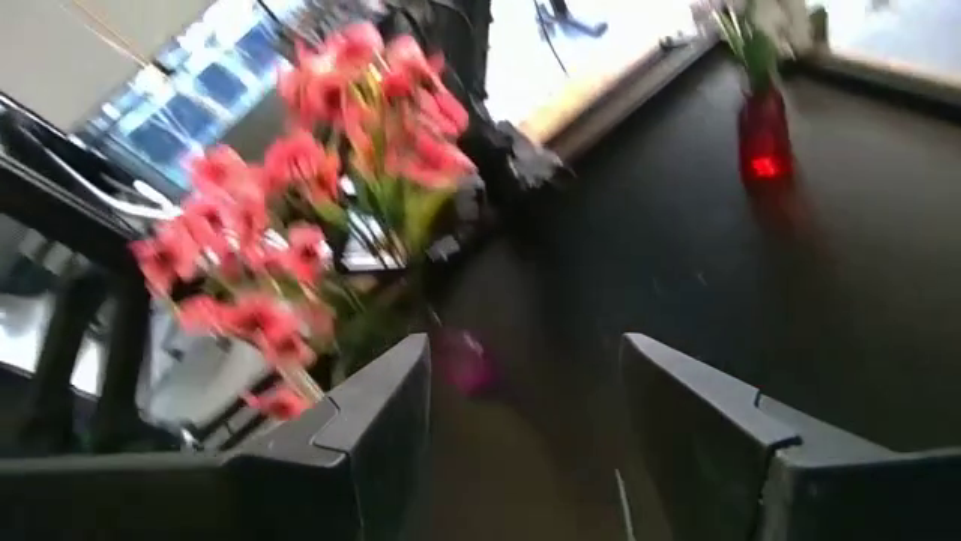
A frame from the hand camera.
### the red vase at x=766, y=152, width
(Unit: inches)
around 1.9 inches

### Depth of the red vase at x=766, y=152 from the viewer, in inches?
around 20.5 inches

